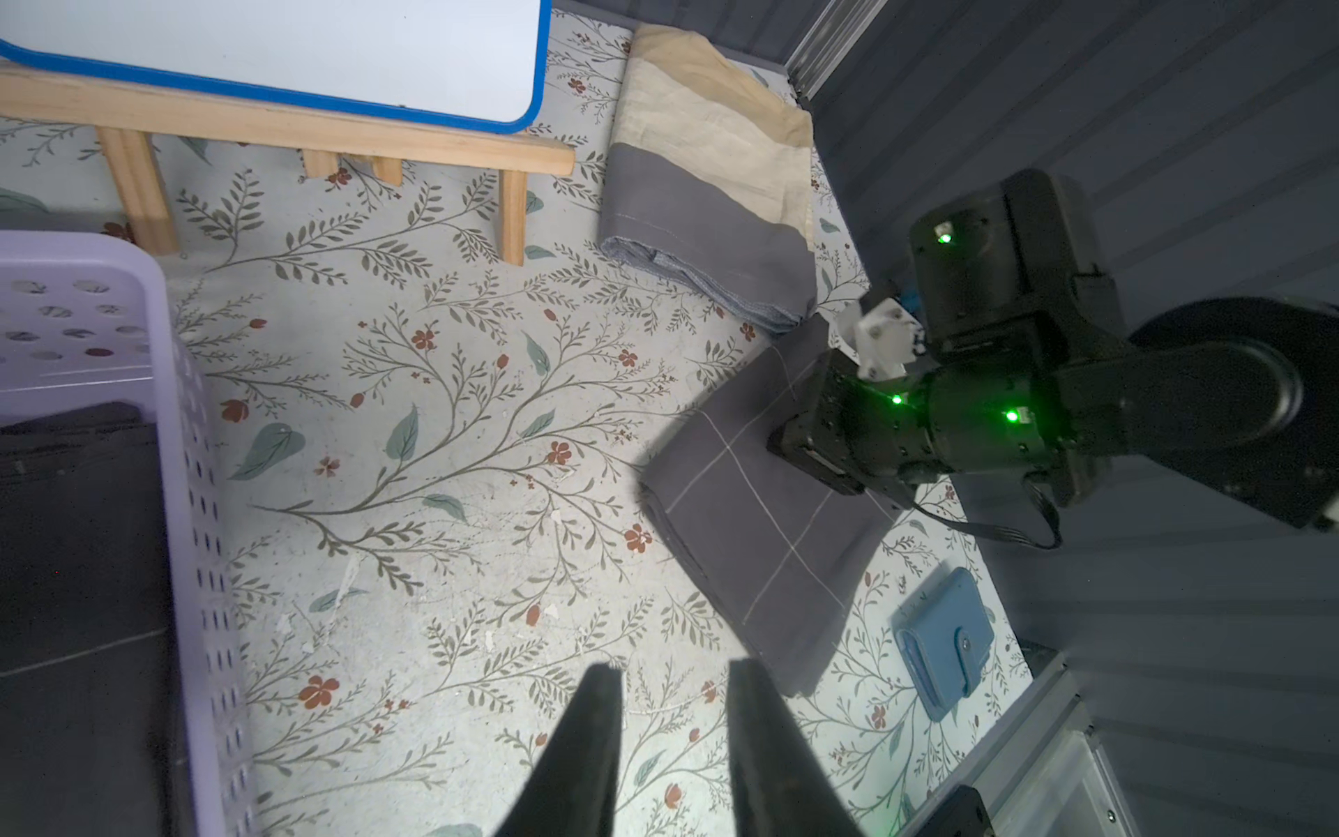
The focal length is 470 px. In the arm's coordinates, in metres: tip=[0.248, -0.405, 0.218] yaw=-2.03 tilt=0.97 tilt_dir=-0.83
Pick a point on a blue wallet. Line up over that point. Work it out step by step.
Blue wallet: pixel (946, 637)
Going straight down, the gripper lands at: (497, 652)
Offset right in the picture ≈ 0.359 m
Offset up in the picture ≈ 0.005 m
Picture right, in the arm's axes = (cos(yaw), sin(yaw)) = (cos(-2.03), sin(-2.03)) = (-0.443, -0.896)
Picture up, in the arm's axes = (-sin(yaw), cos(yaw)) = (0.896, -0.443)
Move = offset right · picture right + offset up · picture up = 0.359 · (-0.443, -0.896) + 0.005 · (0.896, -0.443) = (-0.155, -0.324) m
Target = tip + move = (0.248, -0.405) + (-0.155, -0.324) = (0.093, -0.729) m
Distance to move = √((-0.155)² + (-0.324)²) = 0.359 m
Lined up before moving (within 0.02 m)? 0.359 ≥ 0.02, so no
